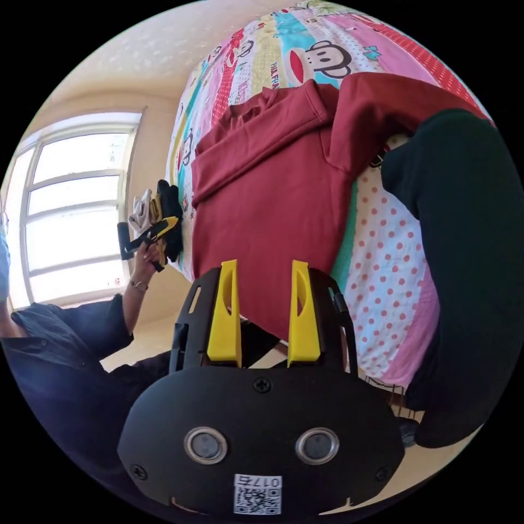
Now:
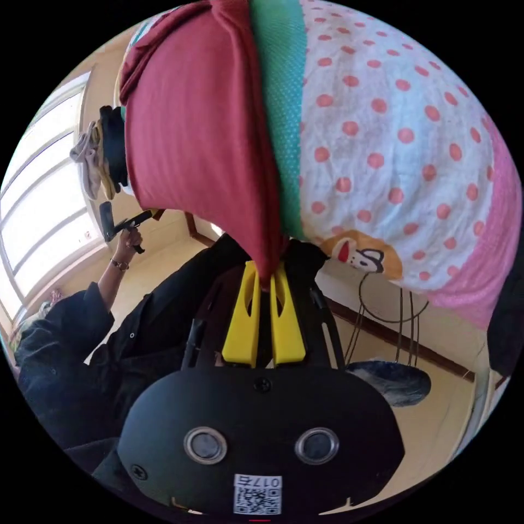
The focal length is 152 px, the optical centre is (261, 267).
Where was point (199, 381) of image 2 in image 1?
on the gripper
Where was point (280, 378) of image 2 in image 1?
on the gripper
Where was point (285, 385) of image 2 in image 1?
on the gripper
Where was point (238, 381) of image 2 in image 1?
on the gripper
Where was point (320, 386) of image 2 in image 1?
on the gripper
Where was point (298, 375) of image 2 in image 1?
on the gripper
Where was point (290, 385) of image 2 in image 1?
on the gripper
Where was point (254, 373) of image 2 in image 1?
on the gripper
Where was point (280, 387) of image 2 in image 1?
on the gripper
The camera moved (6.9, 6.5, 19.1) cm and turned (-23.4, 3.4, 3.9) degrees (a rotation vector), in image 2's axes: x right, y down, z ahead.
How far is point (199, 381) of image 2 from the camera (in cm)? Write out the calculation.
In image 1: it moves with the camera, so can't triangulate
Estimated depth ≈ 4.4 cm
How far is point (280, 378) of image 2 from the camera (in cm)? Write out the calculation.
In image 1: it moves with the camera, so can't triangulate
Estimated depth ≈ 4.6 cm
